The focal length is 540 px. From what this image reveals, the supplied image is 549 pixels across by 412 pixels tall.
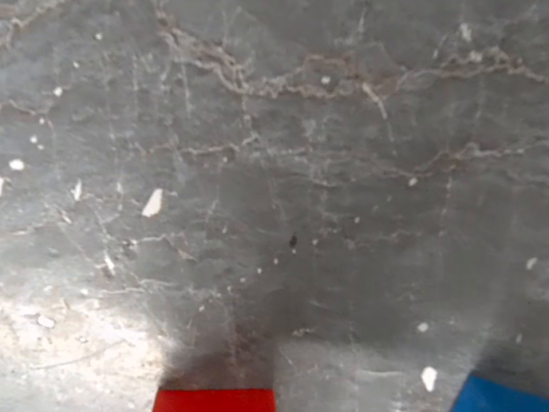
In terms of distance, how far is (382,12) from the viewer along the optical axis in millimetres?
124

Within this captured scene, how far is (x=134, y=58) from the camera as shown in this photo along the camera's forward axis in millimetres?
123

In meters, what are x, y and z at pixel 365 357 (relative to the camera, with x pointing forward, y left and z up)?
(0.141, -0.024, -0.039)

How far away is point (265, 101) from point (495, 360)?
8.9 centimetres

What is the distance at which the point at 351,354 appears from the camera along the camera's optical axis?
0.140 meters

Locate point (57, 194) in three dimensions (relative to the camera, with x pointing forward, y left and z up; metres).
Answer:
(0.128, 0.051, 0.002)

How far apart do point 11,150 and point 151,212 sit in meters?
0.033

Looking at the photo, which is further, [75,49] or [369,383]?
[369,383]

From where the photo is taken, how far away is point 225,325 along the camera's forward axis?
0.137 metres

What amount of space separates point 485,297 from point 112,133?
3.94 inches

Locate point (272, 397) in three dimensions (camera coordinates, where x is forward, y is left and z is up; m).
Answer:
(0.138, 0.001, -0.048)

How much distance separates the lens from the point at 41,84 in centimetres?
12.3

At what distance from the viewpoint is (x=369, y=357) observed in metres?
0.141

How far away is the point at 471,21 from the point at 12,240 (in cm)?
11.5

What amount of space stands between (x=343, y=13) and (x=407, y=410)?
0.318 feet

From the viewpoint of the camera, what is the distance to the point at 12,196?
0.127 metres

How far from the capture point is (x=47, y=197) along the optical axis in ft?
0.419

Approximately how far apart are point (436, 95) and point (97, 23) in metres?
0.076

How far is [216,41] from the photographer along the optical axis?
12.3cm
